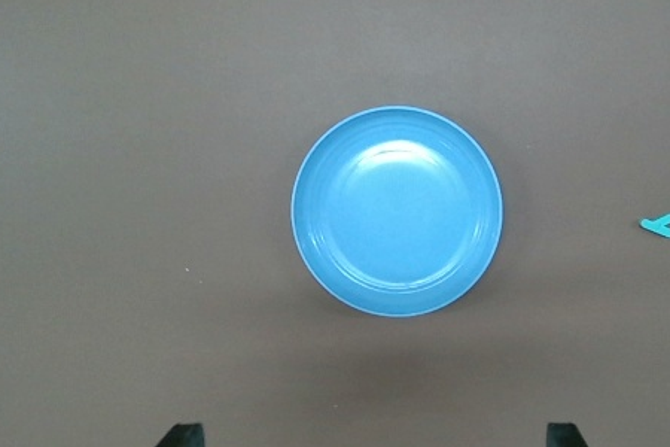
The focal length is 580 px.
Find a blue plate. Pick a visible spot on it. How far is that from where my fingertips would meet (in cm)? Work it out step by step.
Where the fingertips would meet: at (377, 436), depth ≈ 16.4 cm
Blue plate: at (395, 212), depth ≈ 55.5 cm
Forward = object depth − fingertip depth = 55.5 − 16.4 = 39.1 cm
Right of the fingertips ≈ -0.8 cm
Down from the fingertips ≈ -6.8 cm
Straight-line distance = √(forward² + right² + down²) = √(39.1² + (-0.8)² + (-6.8)²) = 39.7 cm
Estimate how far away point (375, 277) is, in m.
0.56
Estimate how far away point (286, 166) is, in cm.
56.0
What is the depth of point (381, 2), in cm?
54.3
